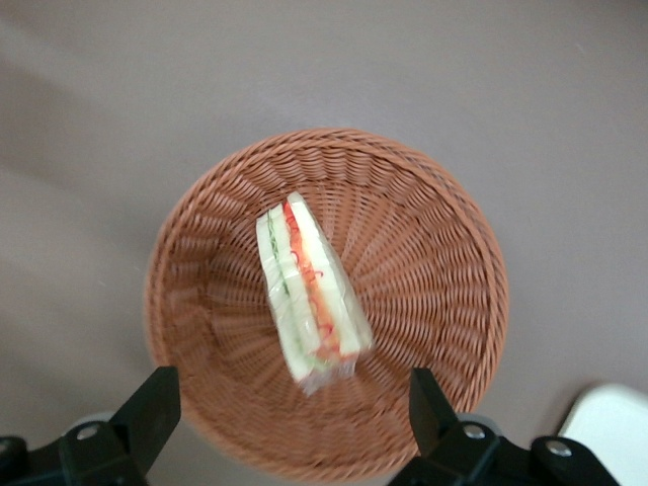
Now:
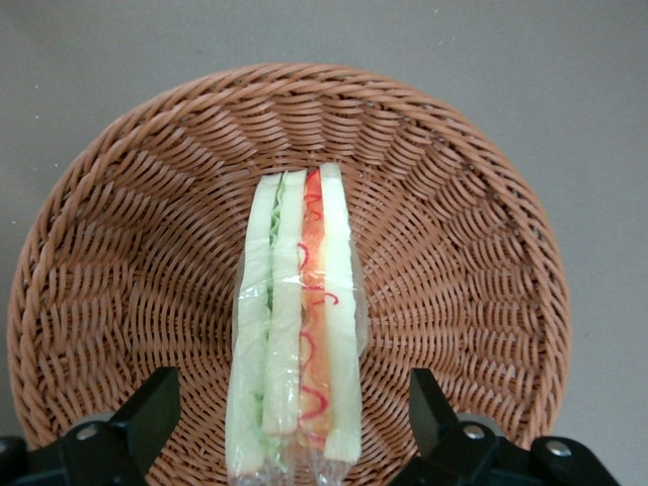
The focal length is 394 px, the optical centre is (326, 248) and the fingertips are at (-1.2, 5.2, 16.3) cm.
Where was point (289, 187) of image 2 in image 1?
[274, 219]
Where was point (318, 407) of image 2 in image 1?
[328, 331]
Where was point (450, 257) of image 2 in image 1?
[425, 240]
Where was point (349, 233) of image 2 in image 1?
[319, 232]
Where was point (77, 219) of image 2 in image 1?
[170, 263]
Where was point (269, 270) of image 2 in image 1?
[280, 273]
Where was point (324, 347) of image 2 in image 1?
[322, 300]
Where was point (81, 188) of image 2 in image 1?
[168, 246]
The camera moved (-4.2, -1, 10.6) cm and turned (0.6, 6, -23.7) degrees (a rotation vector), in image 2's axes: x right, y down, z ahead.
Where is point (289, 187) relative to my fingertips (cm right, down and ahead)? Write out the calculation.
In image 1: (274, 219)
Lens distortion: small
Corrected for the turn = (274, 219) rotated by (-0.6, -6, 23.7) degrees = (248, 195)
Shift in x = 248 - 289 = -41 px
Pixels from centre = 248 - 326 = -78 px
Depth = (focal length * move right - pixels from centre * move ahead) / shift = (394 * (-4.2) - (-78) * 10.6) / (-41) = (-1654.8 - (-826.8)) / (-41) = -828 / (-41) = 20.2 cm
Right of the camera = (x - centre x) * depth / focal length = (289 - 326) * 20.2 / 394 = -1.9 cm
Down from the camera = (y - centre y) * depth / focal length = (187 - 248) * 20.2 / 394 = -3.1 cm
From the fingertips = (right, down, depth) - fingertips = (-1.9, -3.1, 20.2) - (-1.2, 5.2, 16.3) = (-0.7, -8.3, 3.9) cm
Would closing now pinch that exact spot? no
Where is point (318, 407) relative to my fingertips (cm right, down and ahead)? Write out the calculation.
In image 1: (328, 331)
Lens distortion: small
Corrected for the turn = (328, 331) rotated by (-0.6, -6, 23.7) degrees = (253, 321)
Shift in y = 321 - 407 = -86 px
Pixels from centre = 321 - 248 = 73 px
Depth = (focal length * move down - pixels from centre * move ahead) / shift = (394 * (-1) - 73 * 10.6) / (-86) = (-394 - 773.8) / (-86) = -1167.8 / (-86) = 13.6 cm
Right of the camera = (x - centre x) * depth / focal length = (318 - 326) * 13.6 / 394 = -0.3 cm
Down from the camera = (y - centre y) * depth / focal length = (407 - 248) * 13.6 / 394 = 5.5 cm
From the fingertips = (right, down, depth) - fingertips = (-0.3, 5.5, 13.6) - (-1.2, 5.2, 16.3) = (0.9, 0.3, -2.7) cm
Would closing now pinch that exact spot? maybe
